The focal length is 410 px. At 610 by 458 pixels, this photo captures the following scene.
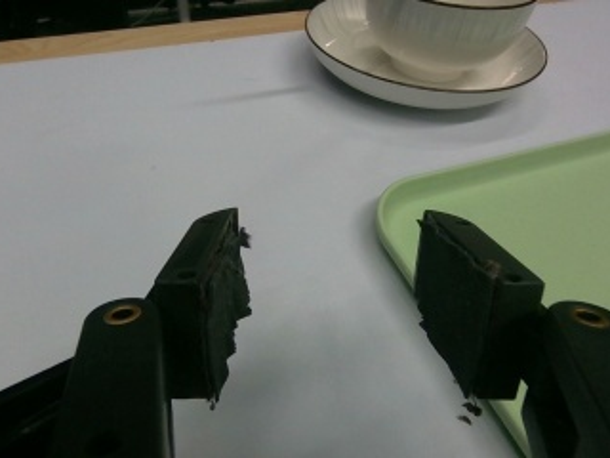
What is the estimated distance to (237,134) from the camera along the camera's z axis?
0.266m

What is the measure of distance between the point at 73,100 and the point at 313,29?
186mm

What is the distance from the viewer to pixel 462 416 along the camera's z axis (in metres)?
0.154

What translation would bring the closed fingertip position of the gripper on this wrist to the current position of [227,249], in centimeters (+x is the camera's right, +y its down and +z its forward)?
(-2.4, -0.2, -2.1)

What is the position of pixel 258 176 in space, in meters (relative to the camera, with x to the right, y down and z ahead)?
(-0.027, -0.030, 0.239)

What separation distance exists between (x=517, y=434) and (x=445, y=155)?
0.168m

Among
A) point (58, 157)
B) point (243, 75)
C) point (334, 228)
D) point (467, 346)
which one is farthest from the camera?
point (243, 75)

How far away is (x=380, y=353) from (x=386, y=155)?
134 millimetres

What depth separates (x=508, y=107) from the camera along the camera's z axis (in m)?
0.310

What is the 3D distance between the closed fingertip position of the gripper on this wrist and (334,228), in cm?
10.3

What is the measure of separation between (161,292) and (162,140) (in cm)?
20.6

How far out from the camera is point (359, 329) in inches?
6.92

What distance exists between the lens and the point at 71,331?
16.5 cm

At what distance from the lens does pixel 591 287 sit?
0.195m

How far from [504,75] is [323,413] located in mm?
277

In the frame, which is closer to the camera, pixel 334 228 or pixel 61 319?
pixel 61 319

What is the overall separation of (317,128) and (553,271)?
16.0cm

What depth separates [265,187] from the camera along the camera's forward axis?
23.2 centimetres

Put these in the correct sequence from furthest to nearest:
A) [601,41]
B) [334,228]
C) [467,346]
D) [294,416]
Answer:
[601,41] > [334,228] > [294,416] > [467,346]

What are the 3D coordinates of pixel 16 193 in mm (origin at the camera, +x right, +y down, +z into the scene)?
(-157, -19, 216)

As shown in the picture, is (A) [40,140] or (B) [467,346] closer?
(B) [467,346]

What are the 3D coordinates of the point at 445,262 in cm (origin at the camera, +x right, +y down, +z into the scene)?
(3.1, 0.7, 9.3)

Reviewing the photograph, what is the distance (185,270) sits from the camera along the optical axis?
7.7cm

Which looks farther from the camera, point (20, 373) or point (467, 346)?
point (20, 373)

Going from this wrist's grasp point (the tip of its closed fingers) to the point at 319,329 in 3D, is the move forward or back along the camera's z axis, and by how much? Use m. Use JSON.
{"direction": "forward", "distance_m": 0.061}

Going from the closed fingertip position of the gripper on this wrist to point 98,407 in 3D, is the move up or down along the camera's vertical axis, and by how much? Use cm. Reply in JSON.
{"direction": "down", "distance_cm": 1.7}

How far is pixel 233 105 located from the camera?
0.943 ft
